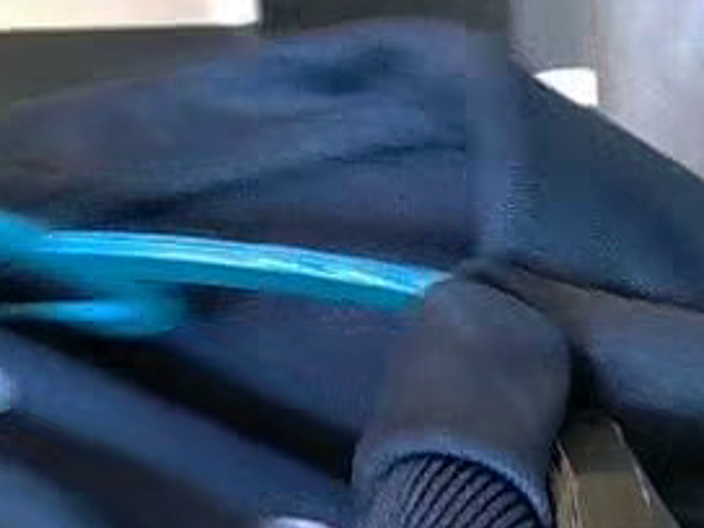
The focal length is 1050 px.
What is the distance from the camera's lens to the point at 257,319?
12.2 centimetres

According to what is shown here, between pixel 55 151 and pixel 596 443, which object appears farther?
pixel 55 151

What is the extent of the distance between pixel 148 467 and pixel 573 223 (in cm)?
5.3

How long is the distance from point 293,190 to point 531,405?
4.9 cm

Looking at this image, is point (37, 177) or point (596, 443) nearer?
point (596, 443)

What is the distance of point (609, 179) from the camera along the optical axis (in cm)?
11.6

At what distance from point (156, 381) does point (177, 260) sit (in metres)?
0.018

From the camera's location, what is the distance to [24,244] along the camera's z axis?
12.0cm

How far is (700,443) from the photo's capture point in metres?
0.102

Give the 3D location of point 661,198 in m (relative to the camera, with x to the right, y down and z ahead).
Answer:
(0.036, -0.008, 0.119)

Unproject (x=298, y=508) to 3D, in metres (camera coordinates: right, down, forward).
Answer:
(-0.005, 0.026, 0.109)

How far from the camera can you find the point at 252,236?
125 millimetres

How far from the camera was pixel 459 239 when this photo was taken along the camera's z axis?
0.117 meters

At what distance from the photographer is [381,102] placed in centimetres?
12.0

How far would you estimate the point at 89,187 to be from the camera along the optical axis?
128 millimetres

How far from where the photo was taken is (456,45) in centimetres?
12.1

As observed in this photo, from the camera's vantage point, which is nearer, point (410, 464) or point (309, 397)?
point (410, 464)

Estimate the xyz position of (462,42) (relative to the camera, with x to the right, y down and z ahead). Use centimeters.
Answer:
(1.3, -2.6, 12.2)

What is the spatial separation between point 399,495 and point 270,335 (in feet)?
0.159
